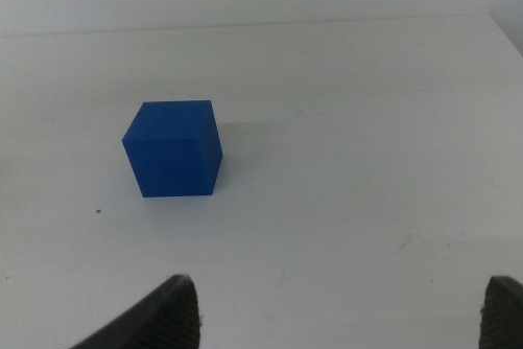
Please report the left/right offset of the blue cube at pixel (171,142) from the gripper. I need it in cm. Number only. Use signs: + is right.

-10.4

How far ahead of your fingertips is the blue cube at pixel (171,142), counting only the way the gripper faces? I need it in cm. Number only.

20.5

